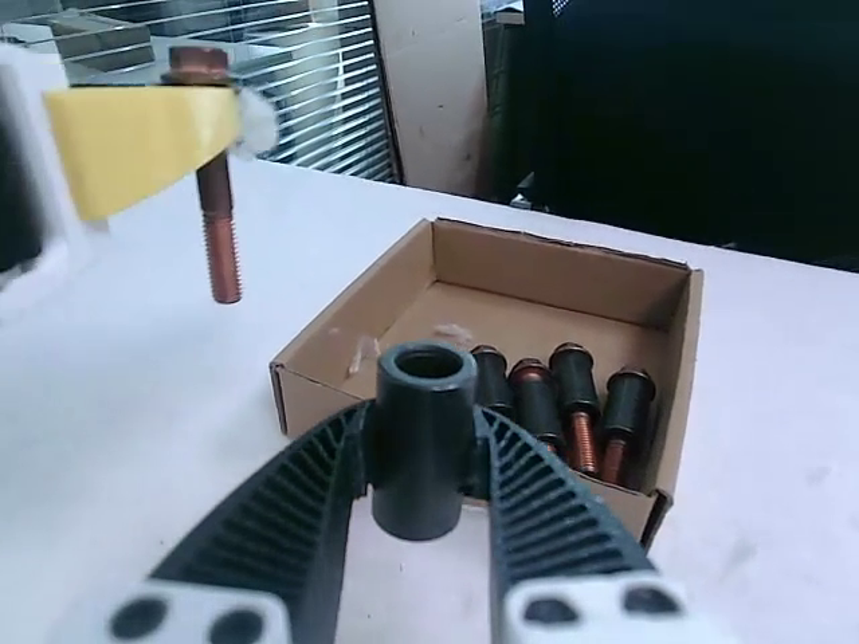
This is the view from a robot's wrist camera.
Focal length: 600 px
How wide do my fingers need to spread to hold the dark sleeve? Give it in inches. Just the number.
0.8

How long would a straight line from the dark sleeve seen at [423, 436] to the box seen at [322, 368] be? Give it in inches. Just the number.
6.4

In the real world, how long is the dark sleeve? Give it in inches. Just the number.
1.7

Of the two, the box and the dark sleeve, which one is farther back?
box

